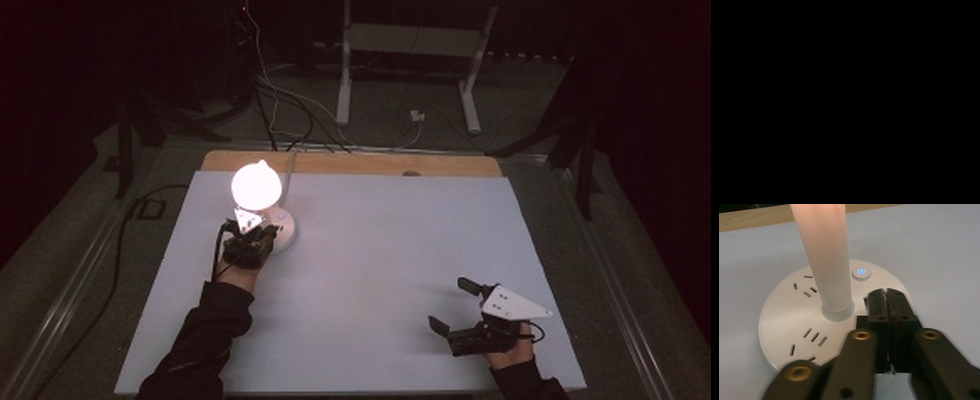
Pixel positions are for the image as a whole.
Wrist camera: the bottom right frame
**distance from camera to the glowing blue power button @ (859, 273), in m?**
0.163 m

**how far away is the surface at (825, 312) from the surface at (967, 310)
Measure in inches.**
5.2 in

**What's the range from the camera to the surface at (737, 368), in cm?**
15.3 cm

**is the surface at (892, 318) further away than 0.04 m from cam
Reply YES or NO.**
YES

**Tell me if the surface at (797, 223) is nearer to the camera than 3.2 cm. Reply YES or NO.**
NO

